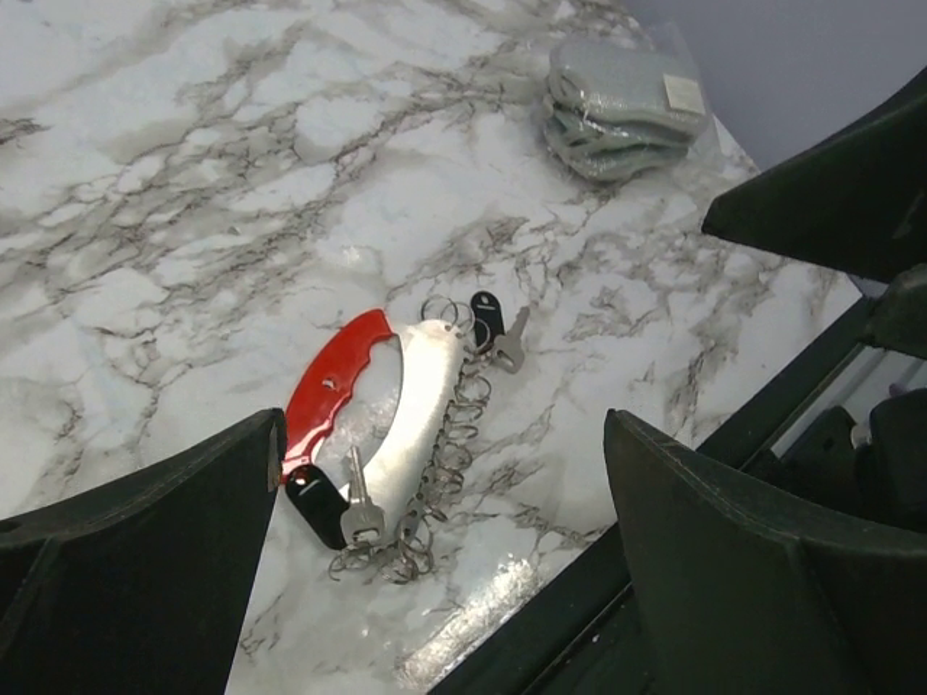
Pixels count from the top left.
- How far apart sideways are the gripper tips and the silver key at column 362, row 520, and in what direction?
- 48 millimeters to the left
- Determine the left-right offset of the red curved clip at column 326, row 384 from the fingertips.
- 73 millimeters to the left
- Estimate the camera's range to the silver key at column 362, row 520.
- 294 millimeters
